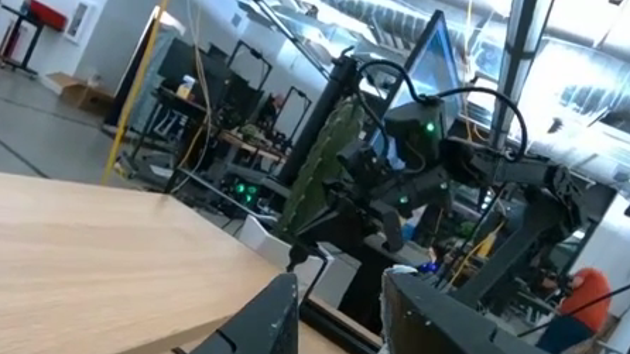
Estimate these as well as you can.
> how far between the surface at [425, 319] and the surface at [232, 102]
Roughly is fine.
Measured point to point, the surface at [425, 319] and the surface at [232, 102] are 4359 millimetres apart.
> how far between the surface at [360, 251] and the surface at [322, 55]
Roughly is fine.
Measured point to point, the surface at [360, 251] and the surface at [322, 55] are 3736 millimetres apart.
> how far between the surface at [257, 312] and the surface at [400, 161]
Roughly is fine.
Measured point to point, the surface at [257, 312] and the surface at [400, 161] are 521 millimetres apart.
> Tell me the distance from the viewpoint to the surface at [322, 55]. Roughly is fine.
The surface at [322, 55] is at a depth of 4621 millimetres.
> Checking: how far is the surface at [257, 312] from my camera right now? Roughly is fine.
The range from the camera to the surface at [257, 312] is 81 millimetres.
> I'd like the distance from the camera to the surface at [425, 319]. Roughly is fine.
From the lens, the surface at [425, 319] is about 79 millimetres away.
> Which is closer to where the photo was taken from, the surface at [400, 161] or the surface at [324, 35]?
For the surface at [400, 161] versus the surface at [324, 35], closer to the camera is the surface at [400, 161].
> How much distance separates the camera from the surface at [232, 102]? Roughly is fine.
The camera sees the surface at [232, 102] at a depth of 4304 millimetres.
